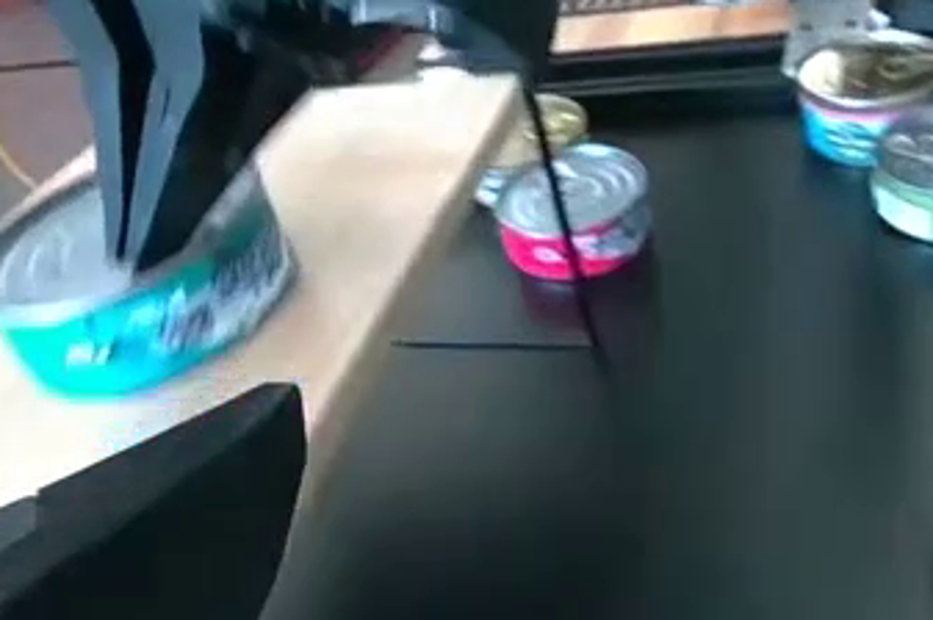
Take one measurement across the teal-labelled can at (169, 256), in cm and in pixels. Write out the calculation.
Actual size ≈ 8.0 cm
Edge pixels: (3, 340), (273, 205)
Size in pixels = √((273 − 3)² + (340 − 205)²) = 302 px
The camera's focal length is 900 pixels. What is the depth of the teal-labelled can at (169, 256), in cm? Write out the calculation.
Depth = focal length × actual size ÷ size in pixels = 900 × 8.0 ÷ 302 = 23.8 cm
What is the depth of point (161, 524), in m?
0.075
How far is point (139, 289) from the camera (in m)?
0.235
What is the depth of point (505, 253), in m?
0.533
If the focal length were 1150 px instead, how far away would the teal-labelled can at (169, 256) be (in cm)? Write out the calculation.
Depth = focal length × actual size ÷ size in pixels = 1150 × 8.0 ÷ 302 = 30.5 cm
